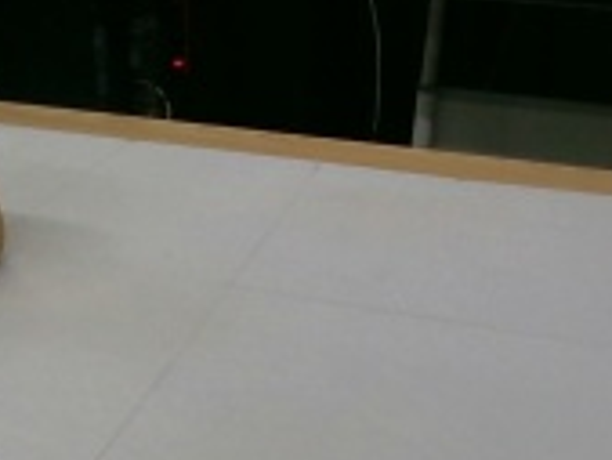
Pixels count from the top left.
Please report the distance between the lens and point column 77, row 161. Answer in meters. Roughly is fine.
0.45 meters
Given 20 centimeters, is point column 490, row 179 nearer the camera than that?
no
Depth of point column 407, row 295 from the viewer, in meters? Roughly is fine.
0.32 meters
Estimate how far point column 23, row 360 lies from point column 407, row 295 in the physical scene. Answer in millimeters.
152 millimeters
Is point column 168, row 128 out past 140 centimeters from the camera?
no
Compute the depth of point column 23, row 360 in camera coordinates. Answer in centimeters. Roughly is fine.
27 centimeters
